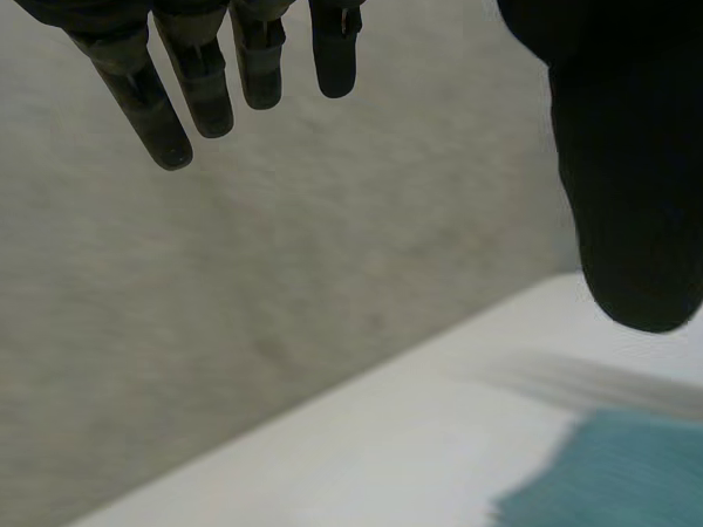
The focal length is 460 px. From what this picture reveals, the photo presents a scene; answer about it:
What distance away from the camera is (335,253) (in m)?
0.730

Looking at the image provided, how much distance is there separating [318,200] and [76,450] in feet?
1.531

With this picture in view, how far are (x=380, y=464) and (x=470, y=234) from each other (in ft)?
1.584

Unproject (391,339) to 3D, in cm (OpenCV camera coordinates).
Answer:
(6.9, 12.8, 78.0)

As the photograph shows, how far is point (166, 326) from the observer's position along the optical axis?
0.618 meters

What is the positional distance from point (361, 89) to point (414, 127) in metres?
0.113

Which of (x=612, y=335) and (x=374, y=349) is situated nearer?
(x=612, y=335)

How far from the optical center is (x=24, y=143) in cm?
54.1

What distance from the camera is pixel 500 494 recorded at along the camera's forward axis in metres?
0.410

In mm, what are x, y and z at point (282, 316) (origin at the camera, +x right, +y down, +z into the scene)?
(-103, 80, 693)

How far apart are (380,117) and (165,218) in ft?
1.234

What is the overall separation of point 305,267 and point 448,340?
0.924ft

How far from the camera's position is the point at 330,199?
72.4 centimetres

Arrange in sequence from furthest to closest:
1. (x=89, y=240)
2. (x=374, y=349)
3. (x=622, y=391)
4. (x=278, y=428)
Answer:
(x=374, y=349) > (x=278, y=428) > (x=89, y=240) > (x=622, y=391)

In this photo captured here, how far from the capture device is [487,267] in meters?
0.875

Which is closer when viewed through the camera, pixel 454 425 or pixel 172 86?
pixel 454 425

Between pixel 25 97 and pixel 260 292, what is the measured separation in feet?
1.223

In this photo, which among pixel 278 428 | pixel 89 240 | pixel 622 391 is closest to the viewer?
pixel 622 391

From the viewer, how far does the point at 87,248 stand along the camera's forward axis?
574 mm

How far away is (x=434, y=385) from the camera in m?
0.643

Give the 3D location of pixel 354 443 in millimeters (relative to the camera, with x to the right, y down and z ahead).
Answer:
(4, 221, 560)

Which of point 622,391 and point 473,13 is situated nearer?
point 622,391

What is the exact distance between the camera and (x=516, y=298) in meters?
0.895
